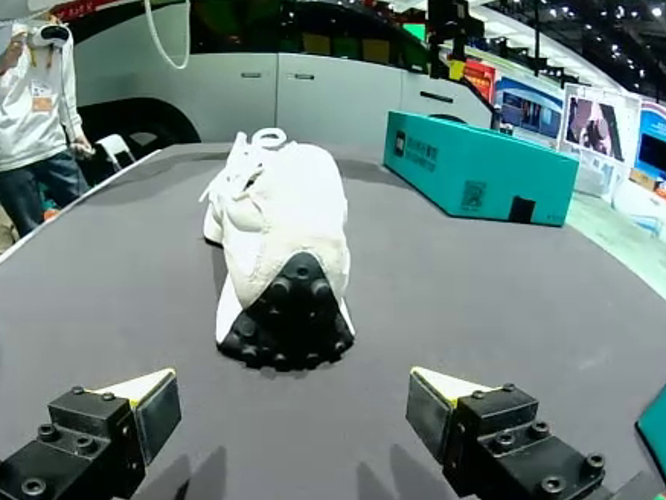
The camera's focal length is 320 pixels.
The distance from the camera to the point at (421, 179) is 58.0 centimeters.
Of the point at (204, 413) and the point at (180, 285), the one farther from the camera is the point at (180, 285).
The shoe near (279, 237) appears at a camera distance of 15.9 centimeters.
When the black heel tread near (287, 319) and the point at (489, 104) are compared by distance to the camera, the closer is the black heel tread near (287, 319).
From the camera's viewpoint, the closer of the point at (397, 401) and the point at (159, 76) is the point at (397, 401).
